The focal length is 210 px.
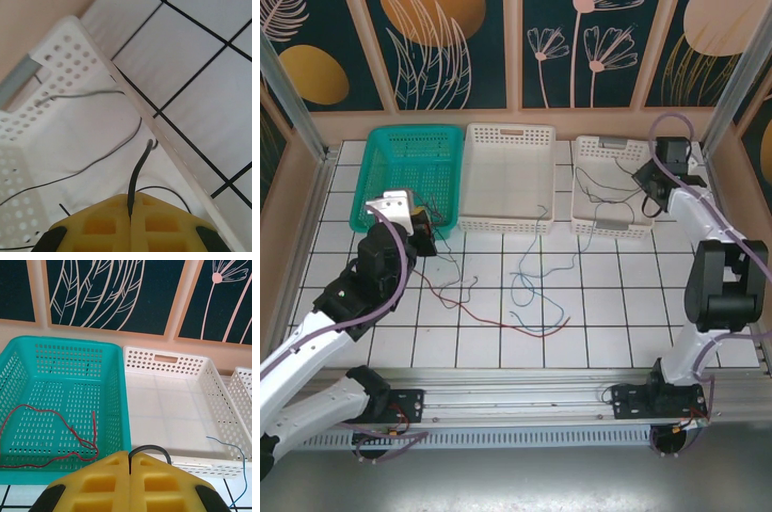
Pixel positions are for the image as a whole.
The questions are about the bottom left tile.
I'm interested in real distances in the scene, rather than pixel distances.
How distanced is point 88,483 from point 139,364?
547 millimetres

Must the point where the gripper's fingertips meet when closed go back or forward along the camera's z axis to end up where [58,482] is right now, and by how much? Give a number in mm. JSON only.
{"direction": "back", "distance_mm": 28}

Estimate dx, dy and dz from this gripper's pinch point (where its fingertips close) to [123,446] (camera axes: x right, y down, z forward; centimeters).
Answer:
(-0.6, 5.7, 22.2)

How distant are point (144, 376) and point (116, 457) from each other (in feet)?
1.757

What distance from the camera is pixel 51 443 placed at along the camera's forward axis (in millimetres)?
412

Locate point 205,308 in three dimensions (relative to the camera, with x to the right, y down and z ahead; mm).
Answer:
(210, -204, 546)

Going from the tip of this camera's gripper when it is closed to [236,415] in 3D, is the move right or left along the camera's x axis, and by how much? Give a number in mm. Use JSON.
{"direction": "right", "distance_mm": 234}

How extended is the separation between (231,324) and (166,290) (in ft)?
0.717

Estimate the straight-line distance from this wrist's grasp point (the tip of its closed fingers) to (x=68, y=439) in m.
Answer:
0.359

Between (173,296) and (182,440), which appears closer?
(182,440)

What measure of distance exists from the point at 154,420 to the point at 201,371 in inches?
9.18

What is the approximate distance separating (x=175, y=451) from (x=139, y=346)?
0.298 metres

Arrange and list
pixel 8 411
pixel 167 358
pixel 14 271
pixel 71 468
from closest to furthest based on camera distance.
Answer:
pixel 71 468, pixel 8 411, pixel 14 271, pixel 167 358

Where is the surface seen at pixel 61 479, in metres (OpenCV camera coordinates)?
(-0.021, 0.031, 0.068)

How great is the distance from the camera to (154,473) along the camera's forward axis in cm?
7.2

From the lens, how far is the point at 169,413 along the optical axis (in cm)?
52.0

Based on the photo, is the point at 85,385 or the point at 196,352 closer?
the point at 85,385

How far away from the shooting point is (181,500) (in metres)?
0.059

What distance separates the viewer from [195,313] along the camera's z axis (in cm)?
55.3

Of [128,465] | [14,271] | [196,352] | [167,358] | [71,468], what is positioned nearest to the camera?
[128,465]

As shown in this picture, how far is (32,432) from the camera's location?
1.385 ft

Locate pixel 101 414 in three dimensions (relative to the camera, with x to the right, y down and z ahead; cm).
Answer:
(-5.6, 6.6, 48.5)

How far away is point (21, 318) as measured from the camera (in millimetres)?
533

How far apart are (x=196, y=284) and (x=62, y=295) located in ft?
1.077

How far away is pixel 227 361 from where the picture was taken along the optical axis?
668mm

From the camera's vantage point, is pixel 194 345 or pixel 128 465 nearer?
pixel 128 465

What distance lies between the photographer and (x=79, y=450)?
1.342 feet
